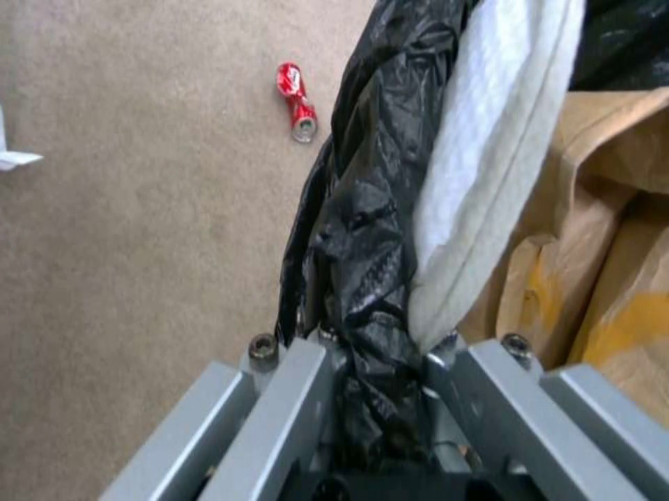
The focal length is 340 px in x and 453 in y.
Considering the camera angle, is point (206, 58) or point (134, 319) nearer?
point (134, 319)

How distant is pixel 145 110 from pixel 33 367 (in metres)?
0.346

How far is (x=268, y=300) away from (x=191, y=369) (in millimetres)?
138

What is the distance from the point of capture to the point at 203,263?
52.5 cm

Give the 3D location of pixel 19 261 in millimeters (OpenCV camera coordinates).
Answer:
(-391, 13, 419)

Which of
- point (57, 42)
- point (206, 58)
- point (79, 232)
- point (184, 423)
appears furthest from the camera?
point (206, 58)

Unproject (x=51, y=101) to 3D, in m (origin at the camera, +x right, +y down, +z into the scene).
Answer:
(-0.436, -0.168, 0.519)

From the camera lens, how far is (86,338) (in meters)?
0.418

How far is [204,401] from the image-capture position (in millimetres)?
75

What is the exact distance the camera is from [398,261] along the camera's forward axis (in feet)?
0.308

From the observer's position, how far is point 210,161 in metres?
0.605

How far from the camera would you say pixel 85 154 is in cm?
51.0

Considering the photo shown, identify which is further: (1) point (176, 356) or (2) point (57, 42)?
(2) point (57, 42)

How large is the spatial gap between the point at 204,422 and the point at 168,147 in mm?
591

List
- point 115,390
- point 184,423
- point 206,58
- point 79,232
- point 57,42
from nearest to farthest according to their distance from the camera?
1. point 184,423
2. point 115,390
3. point 79,232
4. point 57,42
5. point 206,58

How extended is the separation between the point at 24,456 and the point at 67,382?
6.2cm

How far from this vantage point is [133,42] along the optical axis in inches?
24.97

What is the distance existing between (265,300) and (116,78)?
39.1 centimetres

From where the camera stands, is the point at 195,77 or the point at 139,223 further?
the point at 195,77

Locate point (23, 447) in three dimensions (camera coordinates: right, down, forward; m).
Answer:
(-0.328, 0.157, 0.356)

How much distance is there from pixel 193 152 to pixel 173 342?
262 mm

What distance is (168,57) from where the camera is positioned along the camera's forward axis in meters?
0.659

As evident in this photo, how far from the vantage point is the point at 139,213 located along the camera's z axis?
1.677 ft
